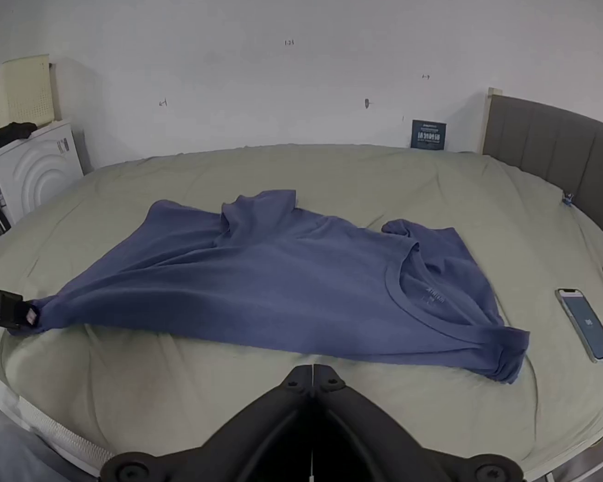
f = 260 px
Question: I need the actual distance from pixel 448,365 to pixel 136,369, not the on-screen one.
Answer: 328 mm.

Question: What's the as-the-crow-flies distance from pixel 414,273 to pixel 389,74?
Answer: 1055 mm.

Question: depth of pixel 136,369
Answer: 224 mm.

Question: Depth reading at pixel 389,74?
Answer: 974 mm.

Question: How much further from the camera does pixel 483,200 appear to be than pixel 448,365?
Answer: 319 mm.

